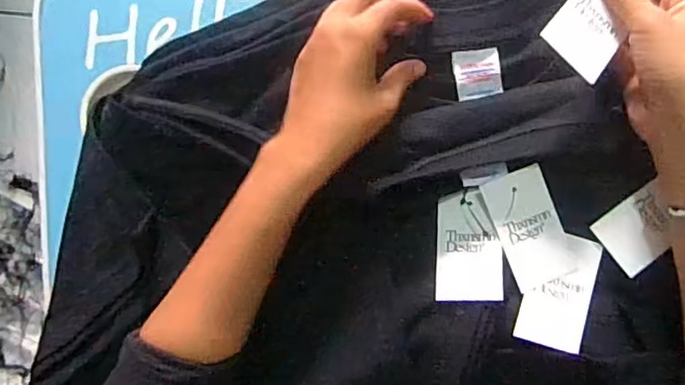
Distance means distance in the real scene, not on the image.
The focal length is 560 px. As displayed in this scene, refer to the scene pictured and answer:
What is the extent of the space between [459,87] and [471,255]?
0.127 meters

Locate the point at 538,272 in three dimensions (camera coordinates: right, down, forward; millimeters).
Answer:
(138, 56, 371)

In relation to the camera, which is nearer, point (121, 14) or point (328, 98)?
point (328, 98)

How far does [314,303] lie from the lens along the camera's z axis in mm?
380

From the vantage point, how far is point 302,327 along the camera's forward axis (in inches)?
14.86

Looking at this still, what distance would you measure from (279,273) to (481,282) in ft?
0.444

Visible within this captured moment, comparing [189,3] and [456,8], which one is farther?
[189,3]

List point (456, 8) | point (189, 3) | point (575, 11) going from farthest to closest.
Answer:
1. point (189, 3)
2. point (456, 8)
3. point (575, 11)

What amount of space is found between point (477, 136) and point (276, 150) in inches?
5.43

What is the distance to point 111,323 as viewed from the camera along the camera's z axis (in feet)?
1.373

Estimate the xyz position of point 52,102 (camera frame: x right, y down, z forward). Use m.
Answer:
(-0.216, -0.066, 0.475)

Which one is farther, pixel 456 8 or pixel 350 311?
pixel 456 8

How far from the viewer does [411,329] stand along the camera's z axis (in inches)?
14.66

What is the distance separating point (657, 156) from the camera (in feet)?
1.082

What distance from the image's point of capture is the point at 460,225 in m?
0.381

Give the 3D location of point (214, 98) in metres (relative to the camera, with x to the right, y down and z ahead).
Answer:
(-0.088, -0.065, 0.427)

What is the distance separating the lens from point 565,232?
0.373 meters

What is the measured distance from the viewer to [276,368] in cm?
37.2

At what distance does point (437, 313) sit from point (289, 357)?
0.336 ft

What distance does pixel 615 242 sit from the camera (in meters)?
0.366

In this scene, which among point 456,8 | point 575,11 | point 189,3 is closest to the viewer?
point 575,11

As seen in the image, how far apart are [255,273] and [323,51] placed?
0.147 metres

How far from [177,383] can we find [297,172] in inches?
5.81
